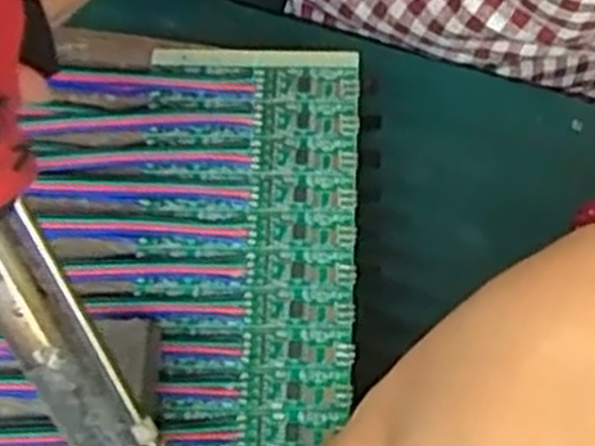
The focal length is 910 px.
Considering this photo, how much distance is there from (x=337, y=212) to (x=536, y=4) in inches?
3.47

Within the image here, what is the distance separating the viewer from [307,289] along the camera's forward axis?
0.275 metres

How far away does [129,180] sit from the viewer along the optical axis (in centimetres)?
28.9

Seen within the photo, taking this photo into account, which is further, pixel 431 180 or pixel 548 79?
pixel 548 79

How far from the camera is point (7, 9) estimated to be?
0.215m

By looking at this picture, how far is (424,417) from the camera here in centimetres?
20.3

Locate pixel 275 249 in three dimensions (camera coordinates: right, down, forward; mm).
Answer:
(-6, 8, 279)

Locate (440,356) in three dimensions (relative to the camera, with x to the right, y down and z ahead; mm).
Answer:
(34, 32, 215)

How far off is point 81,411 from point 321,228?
10.0cm

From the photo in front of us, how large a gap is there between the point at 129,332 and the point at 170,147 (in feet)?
0.211

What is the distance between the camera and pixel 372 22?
32.9 centimetres

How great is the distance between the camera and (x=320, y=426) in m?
0.264

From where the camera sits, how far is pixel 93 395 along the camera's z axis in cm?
20.8

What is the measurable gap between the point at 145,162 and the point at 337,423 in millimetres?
99

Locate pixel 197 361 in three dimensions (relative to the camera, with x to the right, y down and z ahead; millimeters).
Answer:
(-29, 41, 273)

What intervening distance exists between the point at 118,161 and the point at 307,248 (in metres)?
0.064

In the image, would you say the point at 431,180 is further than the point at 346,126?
Yes

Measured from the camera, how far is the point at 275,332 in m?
0.273

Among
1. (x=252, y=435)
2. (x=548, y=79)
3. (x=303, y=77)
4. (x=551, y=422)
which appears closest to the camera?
(x=551, y=422)

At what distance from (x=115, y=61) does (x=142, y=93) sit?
0.014 m

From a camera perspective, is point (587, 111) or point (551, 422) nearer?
point (551, 422)

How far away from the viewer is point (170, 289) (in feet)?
0.916

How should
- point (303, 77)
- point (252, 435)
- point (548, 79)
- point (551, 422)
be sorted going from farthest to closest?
1. point (548, 79)
2. point (303, 77)
3. point (252, 435)
4. point (551, 422)
